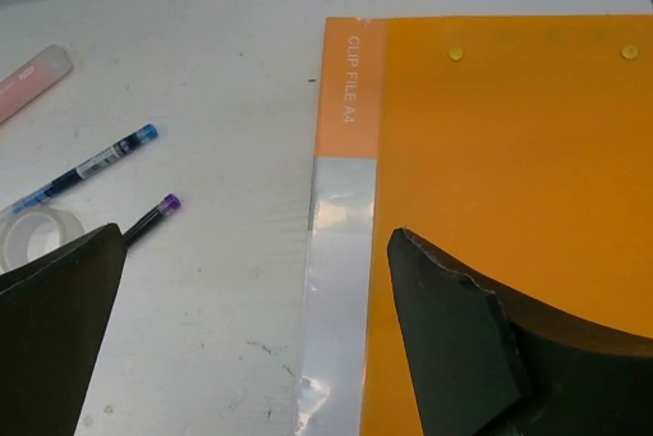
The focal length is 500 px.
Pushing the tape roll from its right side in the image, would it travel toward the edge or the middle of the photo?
the edge

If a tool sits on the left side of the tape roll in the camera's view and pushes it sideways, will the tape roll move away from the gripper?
no

